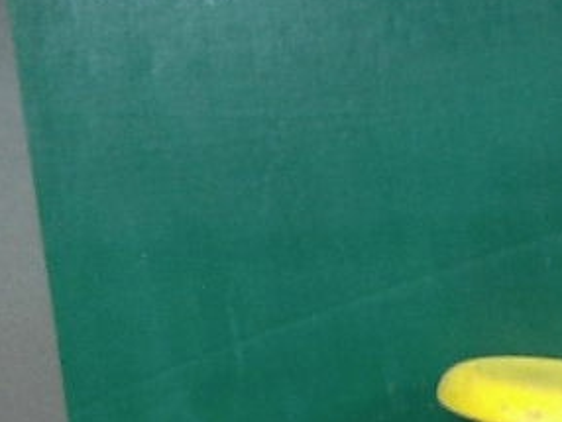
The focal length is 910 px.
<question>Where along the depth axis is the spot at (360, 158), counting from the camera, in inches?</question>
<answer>around 6.5 in</answer>
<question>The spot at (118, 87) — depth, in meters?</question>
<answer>around 0.172 m</answer>
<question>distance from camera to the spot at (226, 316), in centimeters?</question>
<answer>around 17.0 cm</answer>
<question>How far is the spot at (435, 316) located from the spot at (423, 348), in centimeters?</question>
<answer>around 0.6 cm</answer>
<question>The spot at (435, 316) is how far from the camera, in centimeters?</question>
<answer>around 16.4 cm</answer>
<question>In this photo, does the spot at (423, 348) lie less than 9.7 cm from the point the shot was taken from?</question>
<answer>no</answer>
